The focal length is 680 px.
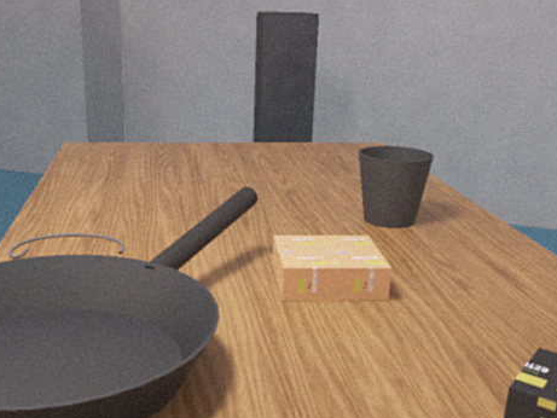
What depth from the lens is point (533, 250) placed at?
778 millimetres

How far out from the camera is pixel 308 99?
6.370 ft

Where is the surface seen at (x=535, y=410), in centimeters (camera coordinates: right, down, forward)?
(16.2, 12.7, 43.2)

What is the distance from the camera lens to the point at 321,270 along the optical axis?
2.010 feet

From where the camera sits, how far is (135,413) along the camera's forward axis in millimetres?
413

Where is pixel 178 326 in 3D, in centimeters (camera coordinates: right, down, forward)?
(-7.9, 9.3, 53.2)

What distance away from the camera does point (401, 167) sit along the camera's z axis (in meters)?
0.801

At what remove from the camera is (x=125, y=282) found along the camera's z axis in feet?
1.890

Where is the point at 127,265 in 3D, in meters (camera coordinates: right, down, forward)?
(-0.130, 0.048, 0.579)

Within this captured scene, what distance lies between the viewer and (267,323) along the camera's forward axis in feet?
1.885

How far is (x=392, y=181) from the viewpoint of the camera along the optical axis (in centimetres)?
81.0

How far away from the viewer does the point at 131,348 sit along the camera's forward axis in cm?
51.3
